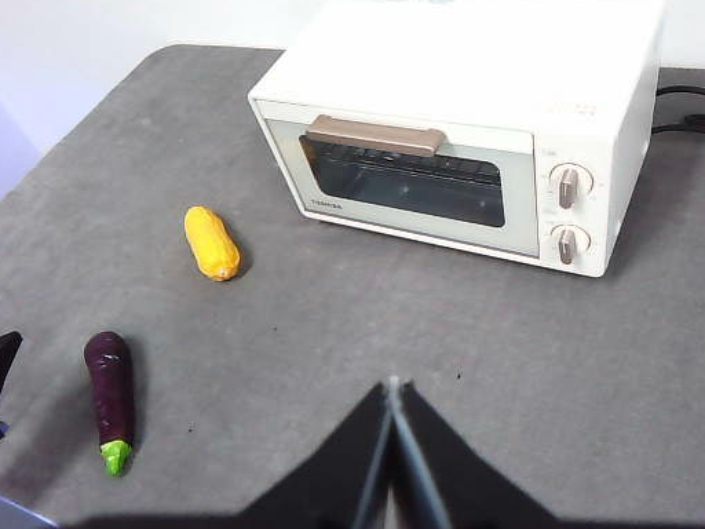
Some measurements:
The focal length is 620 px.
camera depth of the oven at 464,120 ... 529 mm
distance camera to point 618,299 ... 610 mm
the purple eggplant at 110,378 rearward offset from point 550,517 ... 585 mm
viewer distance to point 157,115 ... 1043 mm
